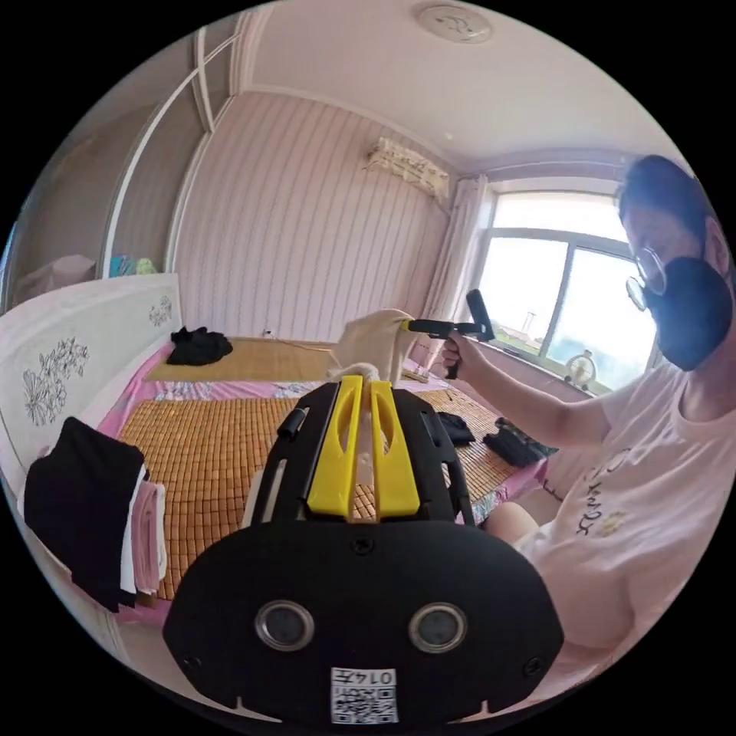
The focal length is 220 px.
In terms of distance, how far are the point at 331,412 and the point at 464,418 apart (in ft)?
4.069

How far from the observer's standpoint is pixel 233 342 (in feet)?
5.025

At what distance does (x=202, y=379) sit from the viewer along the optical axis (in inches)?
38.18

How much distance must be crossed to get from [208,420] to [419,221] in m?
2.273

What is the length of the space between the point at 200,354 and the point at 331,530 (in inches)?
62.23

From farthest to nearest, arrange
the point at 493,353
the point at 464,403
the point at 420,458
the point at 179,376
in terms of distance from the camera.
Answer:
the point at 493,353 → the point at 464,403 → the point at 179,376 → the point at 420,458

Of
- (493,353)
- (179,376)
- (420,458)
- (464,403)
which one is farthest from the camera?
(493,353)

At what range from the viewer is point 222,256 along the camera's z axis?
126.5 cm

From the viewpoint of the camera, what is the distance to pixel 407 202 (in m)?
1.617

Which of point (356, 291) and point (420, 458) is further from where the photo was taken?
point (356, 291)

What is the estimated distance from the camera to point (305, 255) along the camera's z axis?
60.97 inches

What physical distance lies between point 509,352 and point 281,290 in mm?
2024

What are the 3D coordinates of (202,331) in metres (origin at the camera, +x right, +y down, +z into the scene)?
(-1.319, -0.350, 1.394)

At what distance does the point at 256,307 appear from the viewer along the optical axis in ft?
5.148

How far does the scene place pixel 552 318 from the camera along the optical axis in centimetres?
137.7

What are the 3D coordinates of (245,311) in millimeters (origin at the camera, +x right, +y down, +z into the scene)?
(-1004, -520, 1547)

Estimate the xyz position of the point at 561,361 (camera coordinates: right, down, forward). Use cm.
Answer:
(157.9, -11.8, 135.7)

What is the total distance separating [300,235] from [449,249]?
4.539ft

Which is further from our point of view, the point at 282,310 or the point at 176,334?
the point at 282,310

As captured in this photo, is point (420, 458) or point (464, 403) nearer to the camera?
point (420, 458)

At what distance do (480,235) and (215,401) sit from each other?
250.1 centimetres

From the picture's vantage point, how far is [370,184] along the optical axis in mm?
1423

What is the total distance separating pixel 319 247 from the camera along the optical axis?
1560 millimetres
